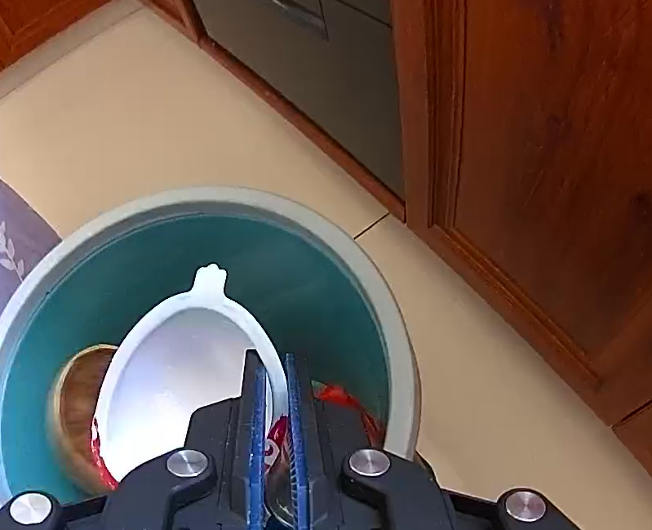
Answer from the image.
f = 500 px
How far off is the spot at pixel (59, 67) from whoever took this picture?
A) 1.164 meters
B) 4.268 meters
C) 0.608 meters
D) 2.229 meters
A
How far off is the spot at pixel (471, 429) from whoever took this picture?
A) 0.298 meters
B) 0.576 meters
B
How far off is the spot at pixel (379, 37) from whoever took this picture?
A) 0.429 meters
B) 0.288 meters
A
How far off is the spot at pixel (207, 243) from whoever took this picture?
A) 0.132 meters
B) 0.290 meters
B
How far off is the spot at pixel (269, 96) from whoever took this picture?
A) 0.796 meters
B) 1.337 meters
A
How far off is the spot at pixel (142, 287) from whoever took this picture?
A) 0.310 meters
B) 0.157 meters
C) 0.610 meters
A
